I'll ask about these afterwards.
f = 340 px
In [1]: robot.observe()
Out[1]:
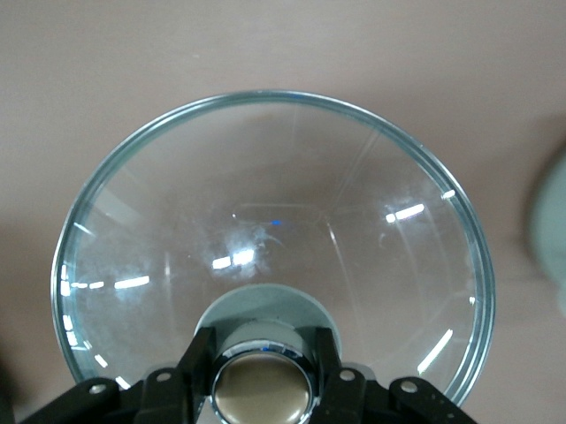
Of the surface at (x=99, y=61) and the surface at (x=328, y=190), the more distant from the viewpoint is the surface at (x=99, y=61).
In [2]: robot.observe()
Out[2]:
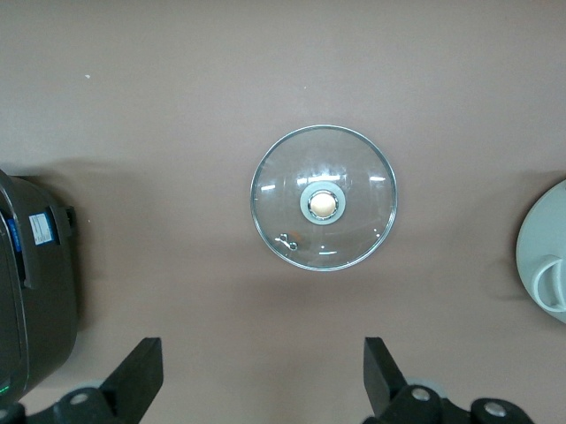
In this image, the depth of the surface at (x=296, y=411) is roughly 62.4 cm.
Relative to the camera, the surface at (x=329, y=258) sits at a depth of 57.8 cm.
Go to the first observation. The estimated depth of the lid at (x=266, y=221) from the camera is 28.2 cm.
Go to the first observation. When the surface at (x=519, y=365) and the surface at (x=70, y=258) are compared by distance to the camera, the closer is the surface at (x=70, y=258).
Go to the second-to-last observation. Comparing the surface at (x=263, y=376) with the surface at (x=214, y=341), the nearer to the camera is the surface at (x=263, y=376).
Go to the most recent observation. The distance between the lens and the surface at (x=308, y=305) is 59.3 cm.
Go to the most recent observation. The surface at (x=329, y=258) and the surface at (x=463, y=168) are 25.7 cm apart.
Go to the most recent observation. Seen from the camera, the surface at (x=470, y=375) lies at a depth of 58.8 cm.
